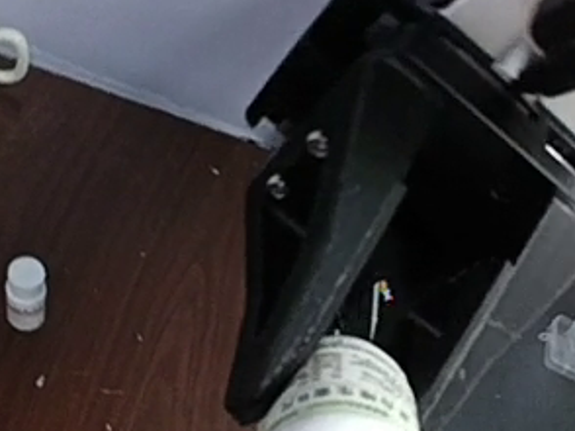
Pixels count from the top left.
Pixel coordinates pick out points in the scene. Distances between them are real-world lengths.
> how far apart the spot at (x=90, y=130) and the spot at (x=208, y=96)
about 0.17 m
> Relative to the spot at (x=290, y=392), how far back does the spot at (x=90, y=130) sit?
about 0.58 m
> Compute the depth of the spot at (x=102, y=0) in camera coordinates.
about 0.73 m
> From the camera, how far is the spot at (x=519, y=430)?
about 0.59 m
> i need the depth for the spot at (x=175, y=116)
about 0.75 m
